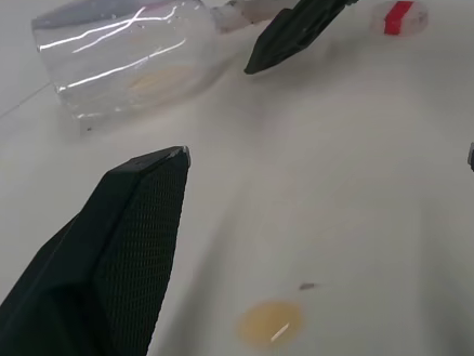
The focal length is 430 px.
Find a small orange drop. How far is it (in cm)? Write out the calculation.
Position in the image: (270, 322)
Opposite edges: (238, 324), (302, 324)
Apparent size = 302 - 238 = 64 px
Actual size ~ 2.1 cm
Distance from the camera = focal length * actual size / apparent size = 430 * 2.1 / 64 = 14.1 cm
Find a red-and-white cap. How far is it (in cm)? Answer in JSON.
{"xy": [398, 18], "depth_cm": 29.8}
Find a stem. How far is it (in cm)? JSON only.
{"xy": [239, 7], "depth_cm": 30.0}
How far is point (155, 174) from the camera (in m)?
0.08
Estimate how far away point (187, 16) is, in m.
0.23
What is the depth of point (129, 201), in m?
0.07
